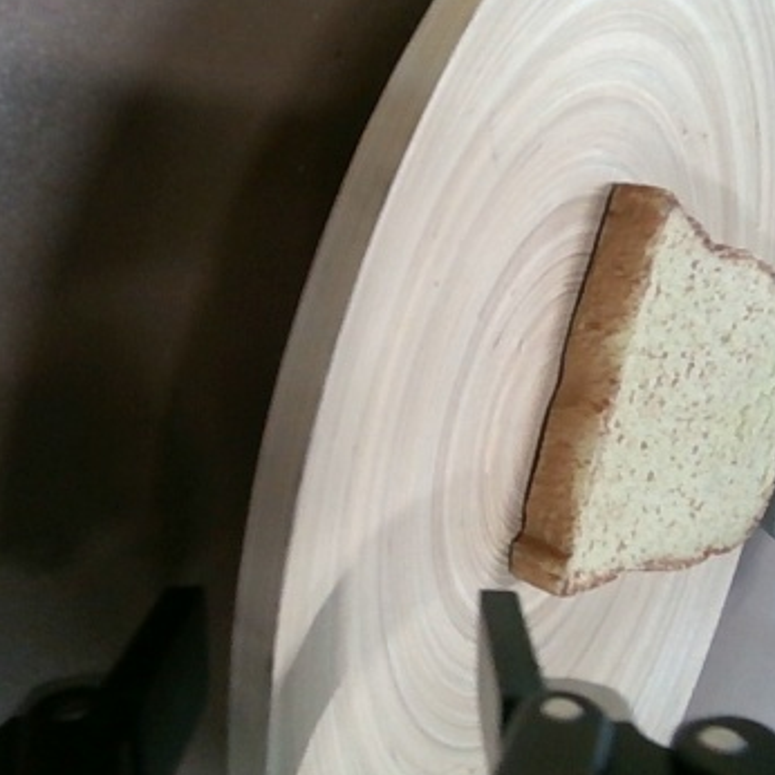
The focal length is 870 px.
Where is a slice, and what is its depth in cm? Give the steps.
Location: (684, 363)
Edge pixels: (631, 569), (717, 244)
Span in the image = sqrt((717 - 631)^2 + (569 - 244)^2) = 336 px
Physical span: about 10.3 cm
Depth = focal length * physical span / span in the image = 870 * 10.3 / 336 = 26.7 cm
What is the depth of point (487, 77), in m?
0.16
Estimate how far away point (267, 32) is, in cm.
15.2
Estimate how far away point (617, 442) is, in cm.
24.2
